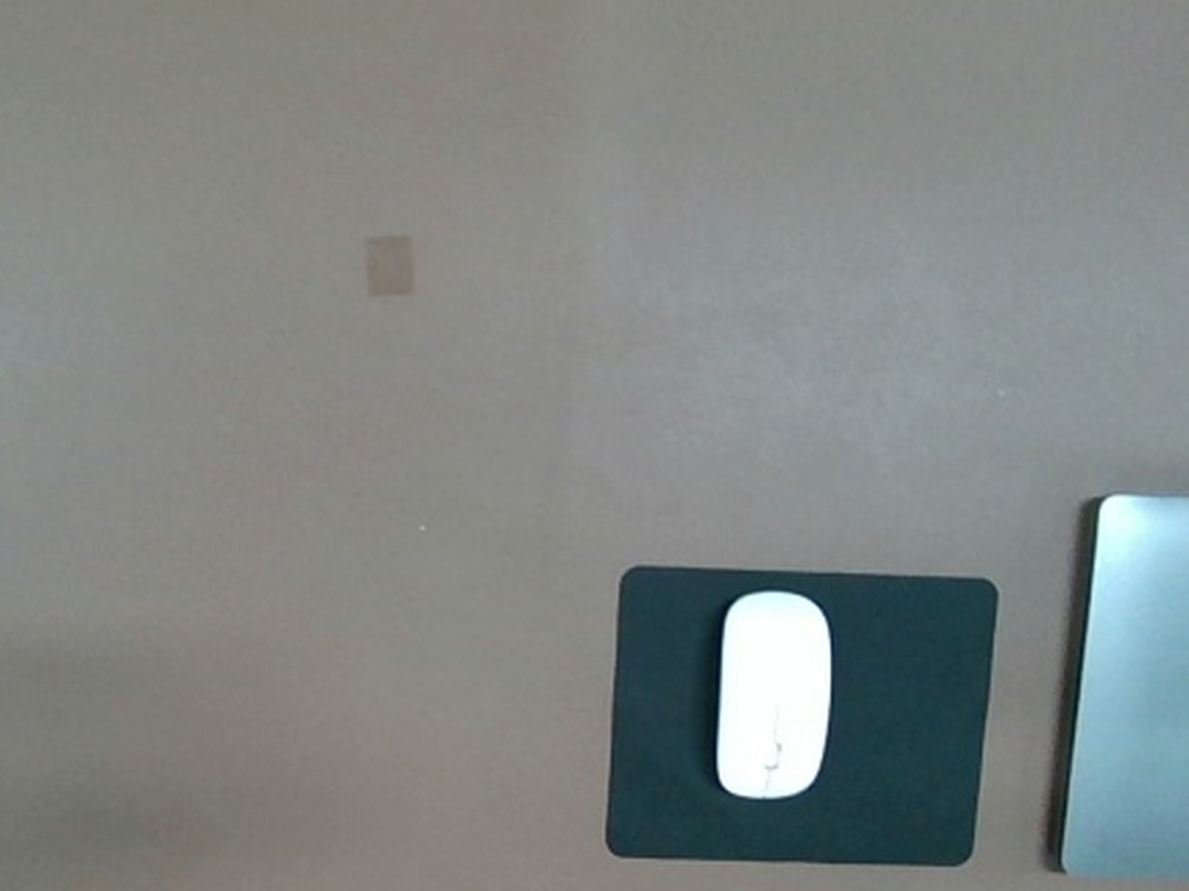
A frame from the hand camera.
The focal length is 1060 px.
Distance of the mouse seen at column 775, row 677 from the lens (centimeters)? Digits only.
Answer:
55.5
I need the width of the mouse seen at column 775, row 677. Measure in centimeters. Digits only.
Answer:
6.0
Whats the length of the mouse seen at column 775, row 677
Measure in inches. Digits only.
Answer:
4.4
